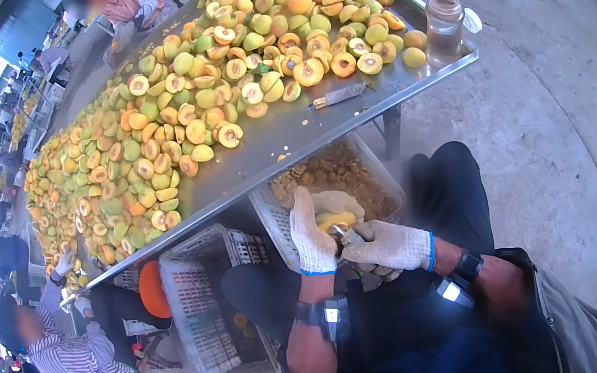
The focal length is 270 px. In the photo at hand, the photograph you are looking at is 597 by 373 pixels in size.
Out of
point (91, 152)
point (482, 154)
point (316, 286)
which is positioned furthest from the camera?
point (482, 154)

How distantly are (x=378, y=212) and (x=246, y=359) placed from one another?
84.5 cm

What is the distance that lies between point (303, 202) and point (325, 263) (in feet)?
0.34

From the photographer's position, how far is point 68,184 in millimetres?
818

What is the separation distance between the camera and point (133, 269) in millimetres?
1149

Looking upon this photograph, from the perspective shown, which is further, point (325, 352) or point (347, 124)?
point (347, 124)

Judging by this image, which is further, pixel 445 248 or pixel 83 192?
pixel 83 192

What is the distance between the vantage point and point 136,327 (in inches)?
38.08

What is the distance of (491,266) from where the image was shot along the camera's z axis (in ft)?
1.00

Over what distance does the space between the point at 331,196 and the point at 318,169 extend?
23.54 inches

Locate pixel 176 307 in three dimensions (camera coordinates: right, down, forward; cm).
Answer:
(-45.8, 45.4, 85.1)

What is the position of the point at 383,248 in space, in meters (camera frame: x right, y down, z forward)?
(0.120, 0.089, 0.359)

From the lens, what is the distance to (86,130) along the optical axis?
2.266ft

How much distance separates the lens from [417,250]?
34.9 centimetres

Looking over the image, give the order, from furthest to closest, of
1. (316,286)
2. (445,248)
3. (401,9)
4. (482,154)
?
(482,154), (401,9), (316,286), (445,248)

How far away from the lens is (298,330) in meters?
0.38

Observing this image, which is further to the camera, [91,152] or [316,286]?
[91,152]

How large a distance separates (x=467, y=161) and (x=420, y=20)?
0.47 m

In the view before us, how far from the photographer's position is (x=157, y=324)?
3.476ft

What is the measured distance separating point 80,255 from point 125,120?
0.91 meters

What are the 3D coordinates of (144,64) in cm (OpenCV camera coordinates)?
(-48.0, -37.1, 66.1)

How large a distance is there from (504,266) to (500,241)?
637 millimetres

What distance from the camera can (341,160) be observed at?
0.94 meters
